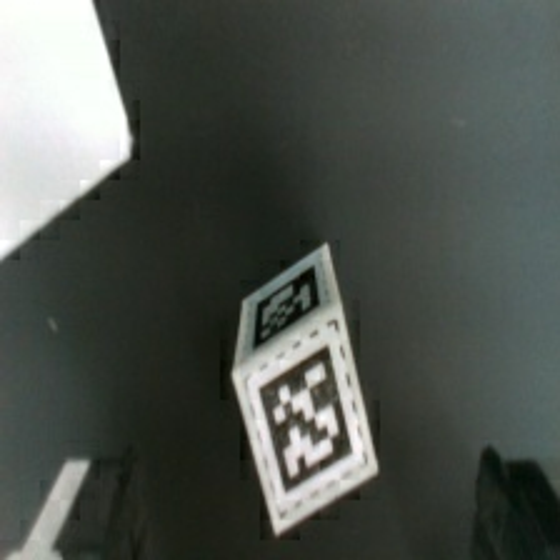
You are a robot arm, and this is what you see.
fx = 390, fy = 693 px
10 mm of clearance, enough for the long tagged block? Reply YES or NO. NO
